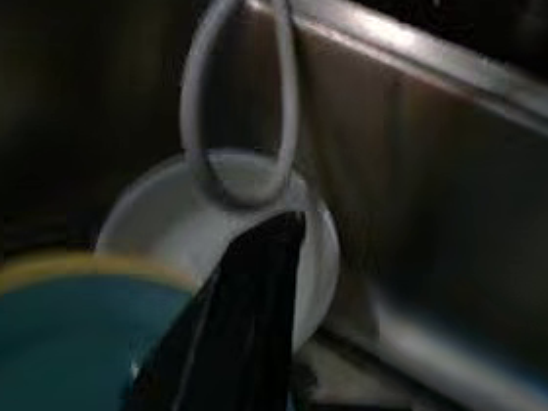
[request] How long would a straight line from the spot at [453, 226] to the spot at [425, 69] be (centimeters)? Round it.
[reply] 10 centimeters
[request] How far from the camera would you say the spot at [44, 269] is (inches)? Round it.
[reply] 20 inches
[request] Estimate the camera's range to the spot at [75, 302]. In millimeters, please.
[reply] 492 millimeters
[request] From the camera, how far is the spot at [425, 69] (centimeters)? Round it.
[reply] 50 centimeters
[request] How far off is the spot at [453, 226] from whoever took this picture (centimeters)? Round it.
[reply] 52 centimeters
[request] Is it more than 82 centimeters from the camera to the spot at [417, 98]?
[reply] no
